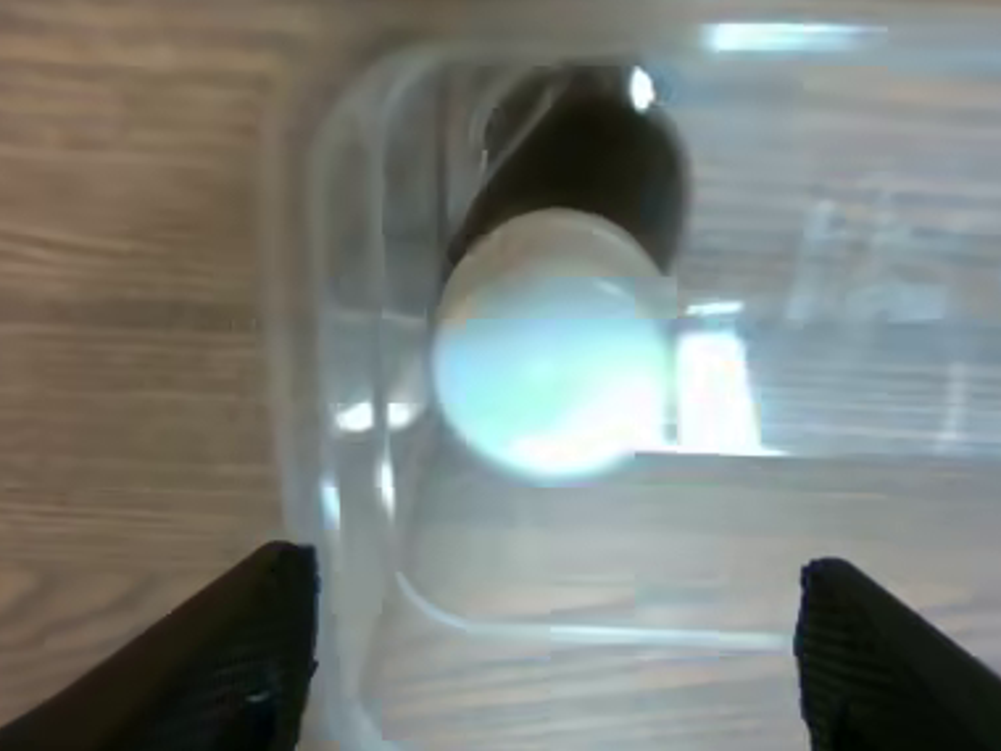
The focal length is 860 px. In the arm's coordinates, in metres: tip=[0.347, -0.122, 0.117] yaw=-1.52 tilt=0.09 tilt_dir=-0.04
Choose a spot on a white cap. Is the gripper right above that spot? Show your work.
White cap: at (551, 341)
Spot straight below the gripper: (547, 234)
Gap right in the image ≈ 0.000 m
Gap up in the image ≈ 0.024 m, ignoring height (the point only appears below the landing spot because of the viewpoint)
Image right, in the arm's axes = (cos(yaw), sin(yaw)) = (cos(-1.52), sin(-1.52)) = (0.051, -0.999)
Image up, in the arm's axes = (-sin(yaw), cos(yaw)) = (0.999, 0.051)
Move = gap right × image right + gap up × image up = 0.000 × (0.051, -0.999) + 0.024 × (0.999, 0.051) = (0.024, 0.001) m
Target = tip + move = (0.347, -0.122) + (0.024, 0.001) = (0.371, -0.121) m
Length of the move = √(0.024² + 0.001²) = 0.024 m
Lined up (within 0.02 m)? 0.024 ≥ 0.02, so no
